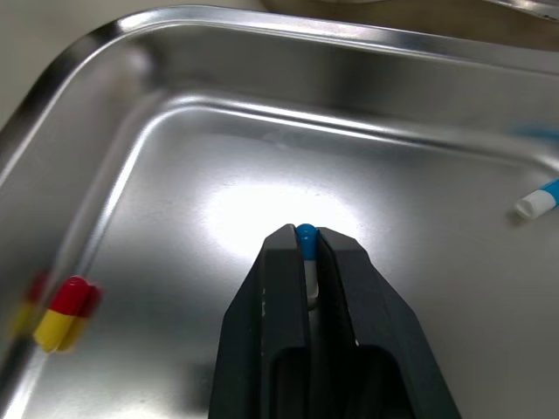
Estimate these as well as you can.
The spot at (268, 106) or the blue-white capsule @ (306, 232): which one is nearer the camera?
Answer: the blue-white capsule @ (306, 232)
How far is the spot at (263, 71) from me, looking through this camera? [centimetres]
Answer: 12.4 cm
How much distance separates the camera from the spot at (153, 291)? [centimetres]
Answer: 10.6 cm
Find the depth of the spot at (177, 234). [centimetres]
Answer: 11.4 cm
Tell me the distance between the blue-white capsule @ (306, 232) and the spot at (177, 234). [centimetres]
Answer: 4.3 cm
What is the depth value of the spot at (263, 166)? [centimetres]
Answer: 12.4 cm
